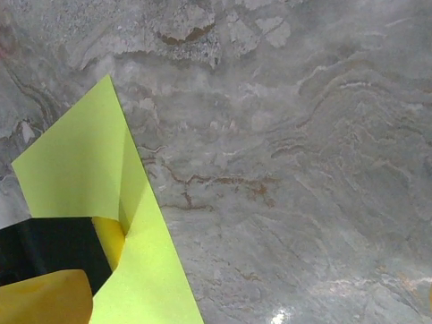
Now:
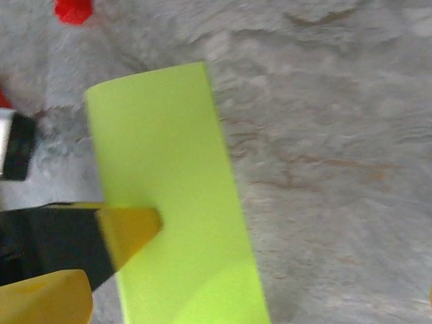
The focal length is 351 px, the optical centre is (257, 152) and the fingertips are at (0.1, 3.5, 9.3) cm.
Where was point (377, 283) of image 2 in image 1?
[280, 297]
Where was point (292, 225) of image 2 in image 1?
[199, 247]
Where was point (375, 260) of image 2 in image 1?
[274, 275]
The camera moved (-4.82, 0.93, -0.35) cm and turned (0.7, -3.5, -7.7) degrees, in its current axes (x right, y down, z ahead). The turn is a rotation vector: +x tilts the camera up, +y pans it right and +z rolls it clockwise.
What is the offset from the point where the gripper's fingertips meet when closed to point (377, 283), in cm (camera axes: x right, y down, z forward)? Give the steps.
Same point in image 1: (280, 297)
Lens distortion: small
Without the rotation = (280, 297) rotated by (-0.7, 3.5, 7.7) degrees = (282, 306)
Disparity in x = 282 − 377 = -95 px
Pixels from centre = 282 − 257 = 25 px
Depth = (focal length × move right − pixels from centre × move ahead) / disparity = (351 × (-4.82) − 25 × (-0.35)) / (-95) = (-1691.82 − (-8.75)) / (-95) = -1683.07 / (-95) = 17.7 cm
Right of the camera = (x − centre x) × depth / focal length = (377 − 257) × 17.7 / 351 = 6.1 cm
Down from the camera = (y − centre y) × depth / focal length = (283 − 152) × 17.7 / 351 = 6.6 cm
From the fingertips = (right, down, depth) − fingertips = (6.1, 6.6, 17.7) − (0.1, 3.5, 9.3) = (6.0, 3.1, 8.4) cm
If I closed now, would that point be between the fingertips? no
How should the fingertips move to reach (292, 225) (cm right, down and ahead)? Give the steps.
Same point in image 1: (199, 247)
Lens distortion: small
Without the rotation = (199, 247) rotated by (-0.7, 3.5, 7.7) degrees = (208, 244)
Disparity in x = 208 − 292 = -84 px
Pixels from centre = 208 − 257 = -49 px
Depth = (focal length × move right − pixels from centre × move ahead) / disparity = (351 × (-4.82) − (-49) × (-0.35)) / (-84) = (-1691.82 − 17.15) / (-84) = -1708.97 / (-84) = 20.3 cm
Right of the camera = (x − centre x) × depth / focal length = (292 − 257) × 20.3 / 351 = 2.0 cm
Down from the camera = (y − centre y) × depth / focal length = (225 − 152) × 20.3 / 351 = 4.2 cm
From the fingertips = (right, down, depth) − fingertips = (2.0, 4.2, 20.3) − (0.1, 3.5, 9.3) = (1.9, 0.7, 11.0) cm
If I closed now, would that point be between the fingertips? no
